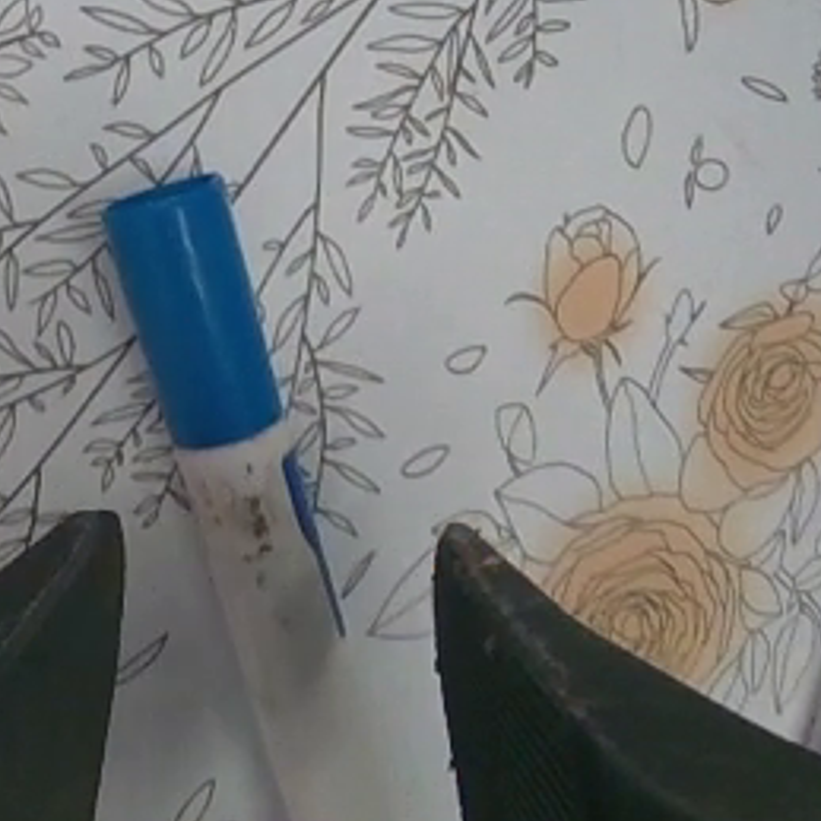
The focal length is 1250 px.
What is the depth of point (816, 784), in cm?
7.3
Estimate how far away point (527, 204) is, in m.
0.17
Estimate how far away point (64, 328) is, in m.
0.16
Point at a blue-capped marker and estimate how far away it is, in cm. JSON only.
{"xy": [172, 242], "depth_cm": 14.5}
